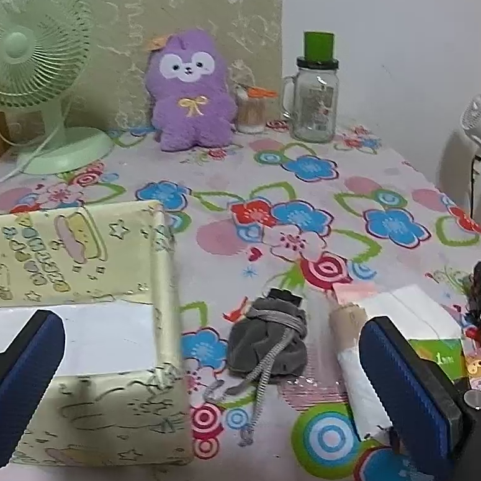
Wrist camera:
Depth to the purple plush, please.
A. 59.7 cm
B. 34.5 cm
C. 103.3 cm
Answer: A
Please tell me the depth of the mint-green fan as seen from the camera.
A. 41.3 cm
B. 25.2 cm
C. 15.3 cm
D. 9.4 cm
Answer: A
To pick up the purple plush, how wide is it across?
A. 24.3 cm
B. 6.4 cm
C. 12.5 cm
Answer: C
